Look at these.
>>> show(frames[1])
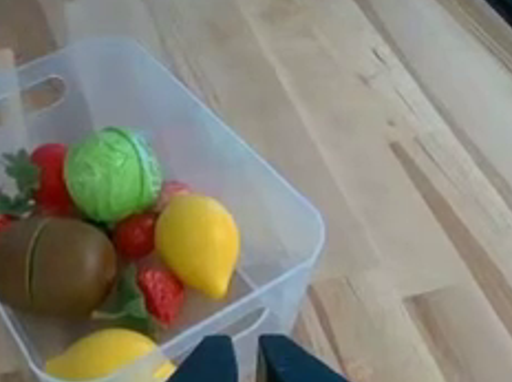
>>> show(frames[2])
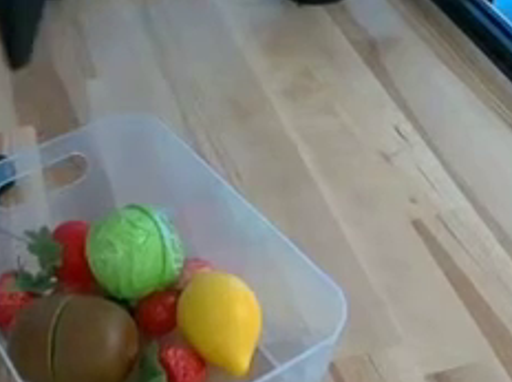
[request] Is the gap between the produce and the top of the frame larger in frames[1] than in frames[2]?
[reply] no
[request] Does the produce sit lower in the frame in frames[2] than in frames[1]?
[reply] yes
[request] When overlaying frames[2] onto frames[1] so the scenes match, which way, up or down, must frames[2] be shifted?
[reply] up
